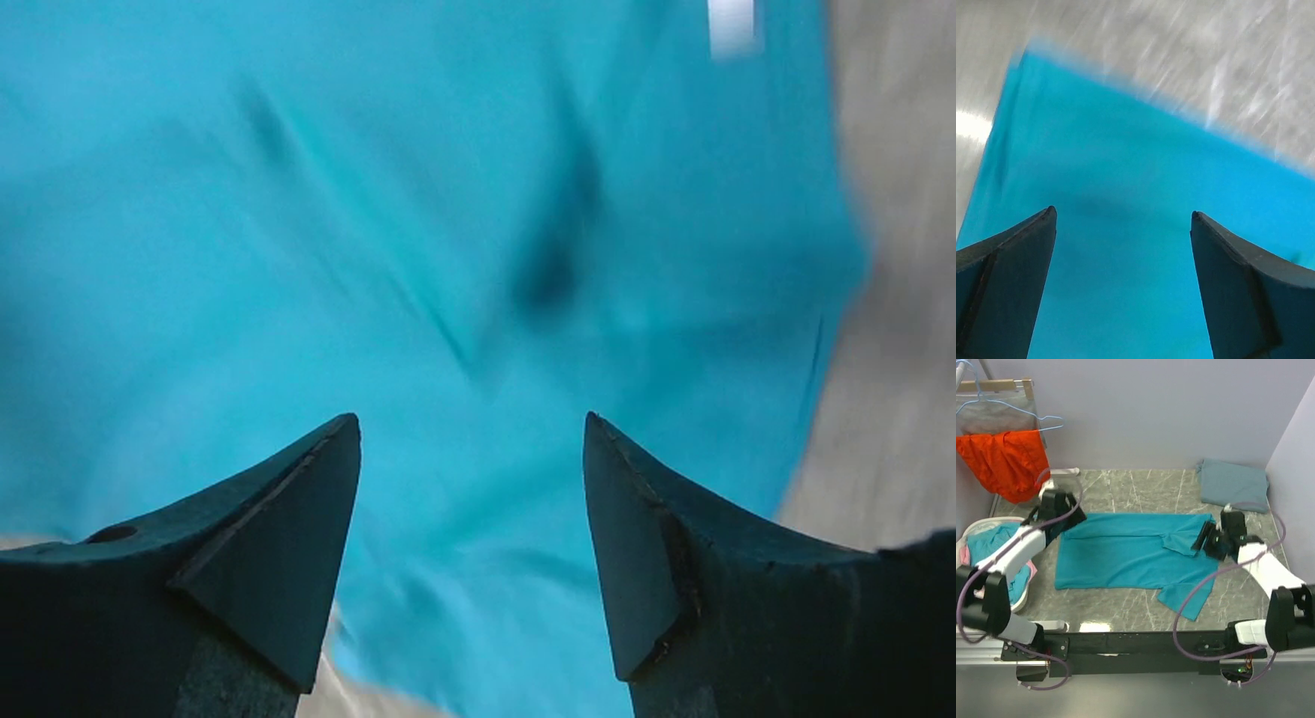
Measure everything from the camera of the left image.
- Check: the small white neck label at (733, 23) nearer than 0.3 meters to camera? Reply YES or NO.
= YES
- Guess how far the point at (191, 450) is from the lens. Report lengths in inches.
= 12.4
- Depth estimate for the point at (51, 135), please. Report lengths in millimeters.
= 275
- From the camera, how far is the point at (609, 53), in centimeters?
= 16.9
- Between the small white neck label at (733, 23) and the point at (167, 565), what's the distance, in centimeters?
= 17.5
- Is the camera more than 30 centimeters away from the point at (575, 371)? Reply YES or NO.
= NO
